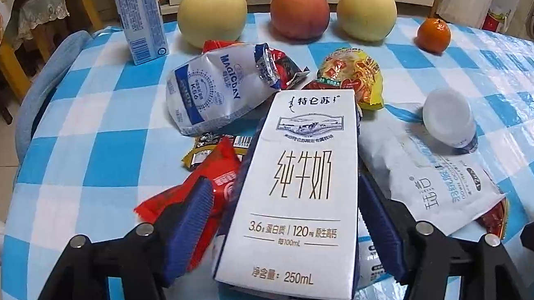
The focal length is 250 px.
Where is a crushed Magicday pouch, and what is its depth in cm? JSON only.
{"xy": [219, 92], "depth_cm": 17.9}
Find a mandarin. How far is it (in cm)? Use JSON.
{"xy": [434, 35], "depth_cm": 29.9}
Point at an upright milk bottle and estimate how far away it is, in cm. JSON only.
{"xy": [139, 6], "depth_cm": 21.1}
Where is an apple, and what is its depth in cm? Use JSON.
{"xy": [300, 10], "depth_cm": 26.6}
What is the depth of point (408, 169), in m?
0.139
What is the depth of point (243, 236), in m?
0.090
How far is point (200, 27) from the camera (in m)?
0.247
